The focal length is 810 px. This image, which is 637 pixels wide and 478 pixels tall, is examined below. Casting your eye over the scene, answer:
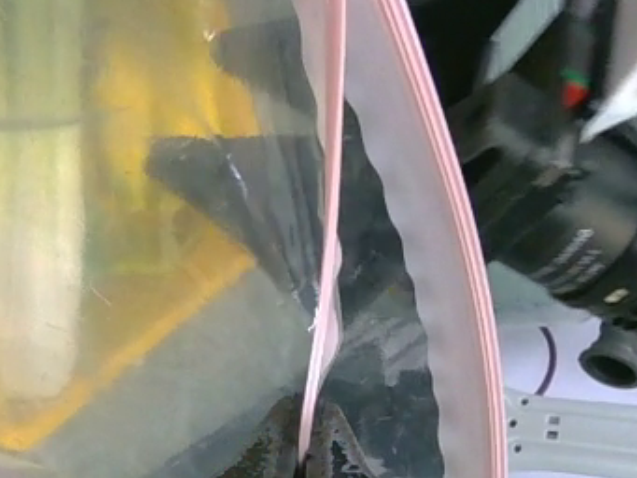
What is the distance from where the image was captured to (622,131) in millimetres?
227

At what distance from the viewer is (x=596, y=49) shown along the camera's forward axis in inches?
8.12

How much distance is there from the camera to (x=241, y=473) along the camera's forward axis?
0.102m

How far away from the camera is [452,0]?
0.830 ft

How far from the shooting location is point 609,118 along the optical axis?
0.659ft

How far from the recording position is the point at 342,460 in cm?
10.7

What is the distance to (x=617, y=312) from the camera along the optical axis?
0.244 m
